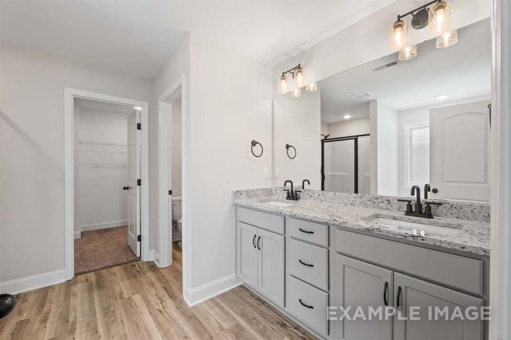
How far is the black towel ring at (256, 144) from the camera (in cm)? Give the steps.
Edges: (256, 140), (256, 157)
Actual span ~ 19.1 cm
Apparent span = 157 - 140 = 17 px
Focal length ~ 230 px
Distance from the camera = focal length * actual span / apparent span = 230 * 19.1 / 17 = 258.4 cm
